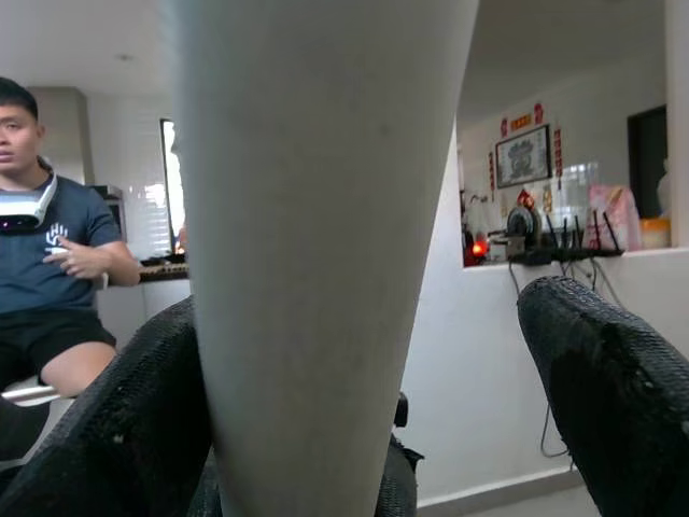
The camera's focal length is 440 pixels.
measured depth of pixel (280, 486): 7 centimeters
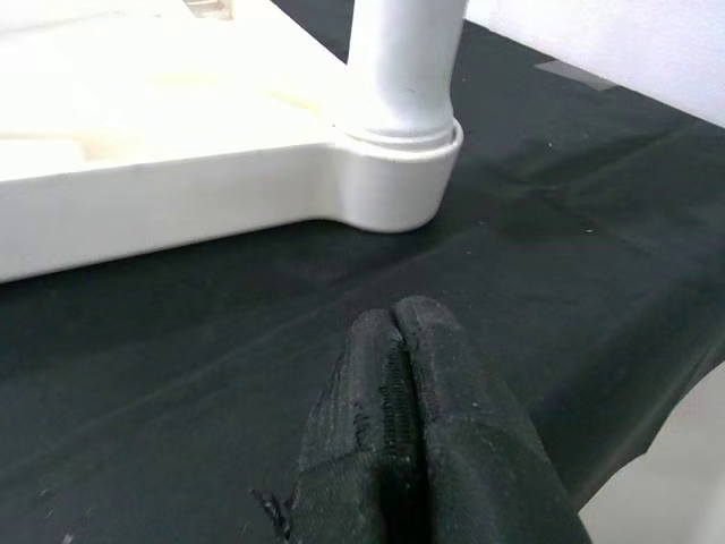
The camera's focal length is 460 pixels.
measured depth of pixel (79, 459): 13 centimeters
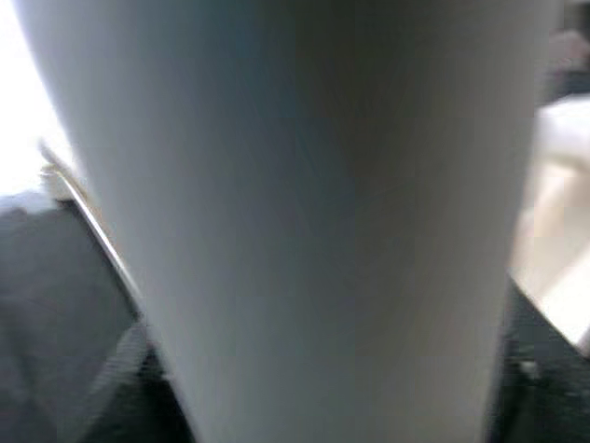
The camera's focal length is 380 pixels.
measured depth of pixel (146, 235): 6 centimeters
